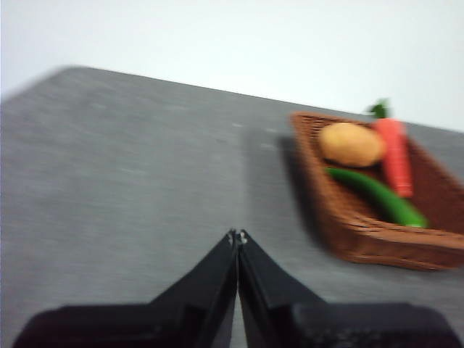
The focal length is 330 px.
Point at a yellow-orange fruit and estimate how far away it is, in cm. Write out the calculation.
Pixel: (351, 143)
Edges: (316, 140), (384, 148)
Apparent size = √((384 - 316)² + (148 - 140)²) = 68 px
Physical size ≈ 9.7 cm
Depth = focal length × physical size / apparent size = 330 × 9.7 / 68 = 47.1 cm
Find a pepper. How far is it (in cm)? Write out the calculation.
Pixel: (377, 196)
Edges: (371, 203), (385, 185)
Apparent size = √((385 - 371)² + (203 - 185)²) = 23 px
Physical size ≈ 2.8 cm
Depth = focal length × physical size / apparent size = 330 × 2.8 / 23 = 40.2 cm
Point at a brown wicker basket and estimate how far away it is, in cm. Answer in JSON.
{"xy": [341, 210], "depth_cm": 28.9}
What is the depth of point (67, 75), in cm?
63.2
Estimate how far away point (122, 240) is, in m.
0.291
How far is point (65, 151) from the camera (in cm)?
39.3
